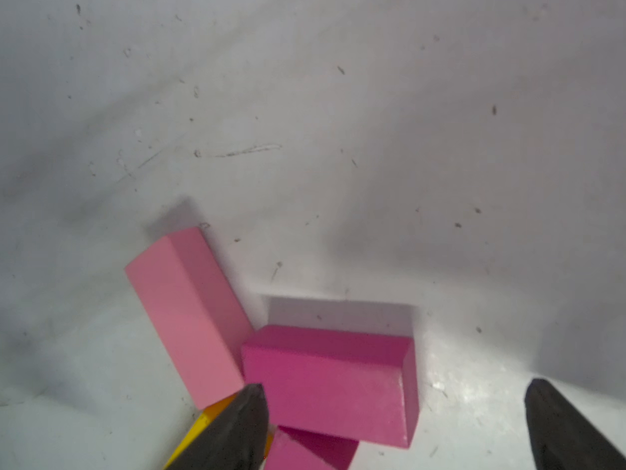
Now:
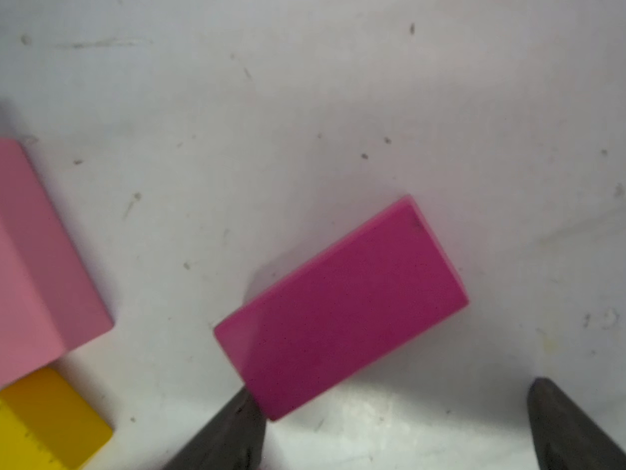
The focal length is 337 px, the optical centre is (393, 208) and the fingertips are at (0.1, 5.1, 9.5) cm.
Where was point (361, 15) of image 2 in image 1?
[446, 104]
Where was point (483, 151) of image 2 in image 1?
[573, 215]
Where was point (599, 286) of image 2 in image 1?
out of view
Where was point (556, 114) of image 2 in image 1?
out of view
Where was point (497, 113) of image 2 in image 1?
[584, 179]
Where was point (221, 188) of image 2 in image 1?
[340, 256]
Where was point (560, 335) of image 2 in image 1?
out of view
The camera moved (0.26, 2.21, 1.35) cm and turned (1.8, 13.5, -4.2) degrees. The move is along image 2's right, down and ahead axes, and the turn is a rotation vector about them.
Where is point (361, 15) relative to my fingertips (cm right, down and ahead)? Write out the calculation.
In image 1: (446, 104)
Lens distortion: small
With the camera's turn undone = (446, 104) rotated by (-1.8, -13.5, 4.2) degrees = (373, 118)
Disparity in y = 118 − 15 = 103 px
Pixels from centre = 118 − 208 = -90 px
Depth = (focal length × move down − pixels from centre × move ahead) ÷ disparity = (337 × 2.21 − (-90) × 1.35) ÷ 103 = (744.77 − (-121.5)) ÷ 103 = 866.27 ÷ 103 = 8.4 cm
Right of the camera ≈ -0.8 cm
Down from the camera ≈ -4.5 cm
From the fingertips = (right, down, depth) − fingertips = (-0.8, -4.5, 8.4) − (0.1, 5.1, 9.5) = (-0.9, -9.6, -1.1) cm
Between the fingers? no
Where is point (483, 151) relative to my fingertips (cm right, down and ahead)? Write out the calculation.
In image 1: (573, 215)
Lens distortion: small
With the camera's turn undone = (573, 215) rotated by (-1.8, -13.5, 4.2) degrees = (480, 234)
Disparity in y = 234 − 151 = 83 px
Pixels from centre = 234 − 208 = 26 px
Depth = (focal length × move down − pixels from centre × move ahead) ÷ disparity = (337 × 2.21 − 26 × 1.35) ÷ 83 = (744.77 − 35.1) ÷ 83 = 709.67 ÷ 83 = 8.6 cm
Right of the camera = (x − centre x) × depth ÷ focal length = (483 − 393) × 8.6 ÷ 337 = 2.3 cm
Down from the camera = (y − centre y) × depth ÷ focal length = (151 − 208) × 8.6 ÷ 337 = -1.5 cm
From the fingertips = (right, down, depth) − fingertips = (2.3, -1.5, 8.6) − (0.1, 5.1, 9.5) = (2.2, -6.6, -0.9) cm
Between the fingers? no
